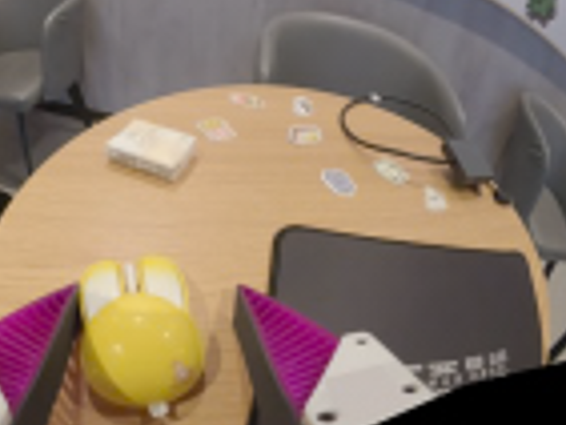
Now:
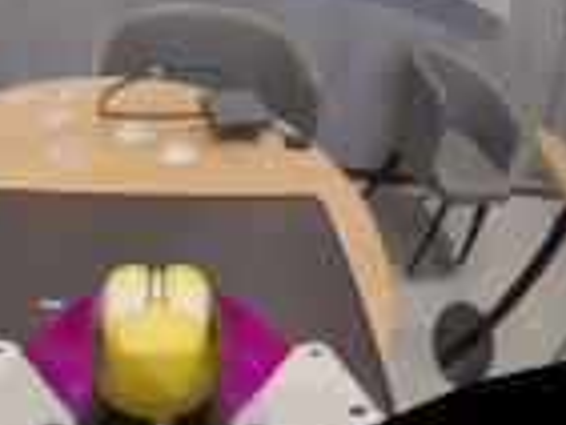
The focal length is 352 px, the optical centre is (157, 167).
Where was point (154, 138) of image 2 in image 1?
[410, 179]
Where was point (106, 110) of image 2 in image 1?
[356, 137]
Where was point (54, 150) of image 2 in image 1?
[325, 178]
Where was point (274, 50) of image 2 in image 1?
[421, 80]
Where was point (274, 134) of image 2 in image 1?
[487, 187]
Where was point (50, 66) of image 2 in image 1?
[180, 56]
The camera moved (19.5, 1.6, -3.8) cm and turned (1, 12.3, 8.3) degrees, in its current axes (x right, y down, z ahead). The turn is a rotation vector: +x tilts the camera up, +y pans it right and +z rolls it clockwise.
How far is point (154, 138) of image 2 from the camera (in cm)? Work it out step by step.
In image 1: (410, 179)
Lens distortion: too large to triangulate
Depth by eye ~ 38.0 cm
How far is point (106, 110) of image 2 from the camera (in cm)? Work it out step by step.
In image 1: (356, 137)
Lens distortion: too large to triangulate
Depth by eye ~ 43.2 cm
